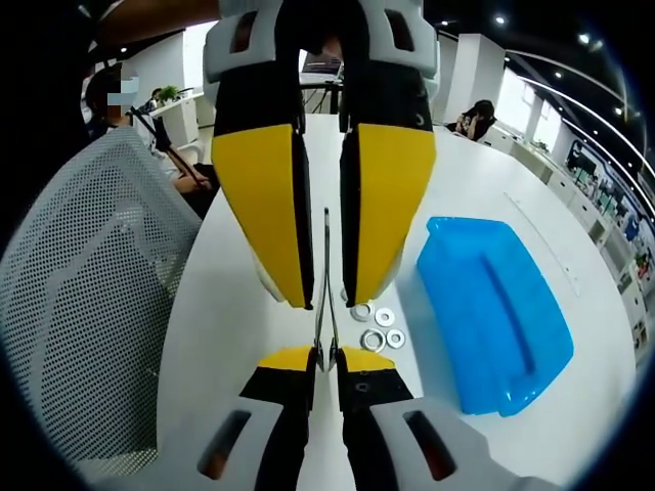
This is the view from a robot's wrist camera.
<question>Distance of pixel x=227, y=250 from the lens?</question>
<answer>20 cm</answer>
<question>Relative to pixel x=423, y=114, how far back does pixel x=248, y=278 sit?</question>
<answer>13 cm</answer>
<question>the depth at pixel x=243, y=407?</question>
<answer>5 cm</answer>
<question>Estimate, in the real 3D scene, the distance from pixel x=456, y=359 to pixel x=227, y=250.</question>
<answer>22 cm</answer>
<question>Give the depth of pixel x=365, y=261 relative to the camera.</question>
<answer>5 cm</answer>
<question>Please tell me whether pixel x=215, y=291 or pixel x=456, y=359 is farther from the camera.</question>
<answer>pixel x=215, y=291</answer>
